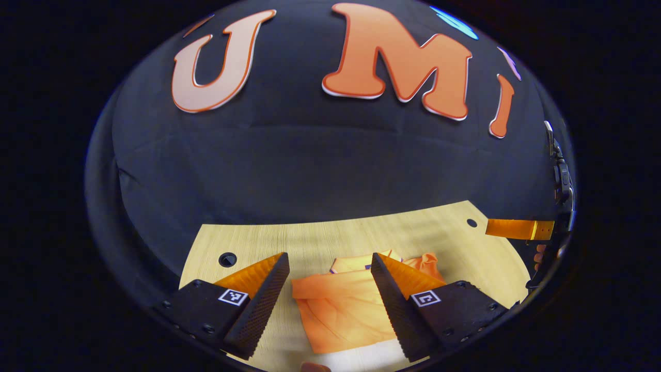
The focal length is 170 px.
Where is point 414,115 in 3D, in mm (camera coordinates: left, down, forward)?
(-185, -186, 297)

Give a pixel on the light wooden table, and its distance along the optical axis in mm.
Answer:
[310,240], 430 mm

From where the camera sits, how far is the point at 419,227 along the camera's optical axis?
1.546 feet

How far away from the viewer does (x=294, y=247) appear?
1.334 ft

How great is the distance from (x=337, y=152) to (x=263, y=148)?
5.98 inches

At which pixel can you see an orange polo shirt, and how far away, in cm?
(341, 310), 24.6 cm

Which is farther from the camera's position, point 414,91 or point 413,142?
point 413,142

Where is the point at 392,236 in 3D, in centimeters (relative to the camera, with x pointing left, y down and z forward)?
(-18.2, 15.5, 44.4)

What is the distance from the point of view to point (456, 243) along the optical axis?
39.1 cm

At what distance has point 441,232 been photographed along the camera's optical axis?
1.444 feet

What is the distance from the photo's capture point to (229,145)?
27.3cm

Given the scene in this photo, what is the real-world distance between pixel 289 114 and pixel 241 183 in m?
0.200

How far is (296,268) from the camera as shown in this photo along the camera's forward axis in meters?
0.349

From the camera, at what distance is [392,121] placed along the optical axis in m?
0.304

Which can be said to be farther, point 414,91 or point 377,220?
point 377,220

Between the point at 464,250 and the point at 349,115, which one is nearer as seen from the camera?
the point at 349,115

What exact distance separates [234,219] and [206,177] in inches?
6.25

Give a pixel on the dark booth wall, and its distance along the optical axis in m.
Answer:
[330, 165], 0.353 m

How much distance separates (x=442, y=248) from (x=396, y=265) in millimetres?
411

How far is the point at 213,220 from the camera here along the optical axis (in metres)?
0.387
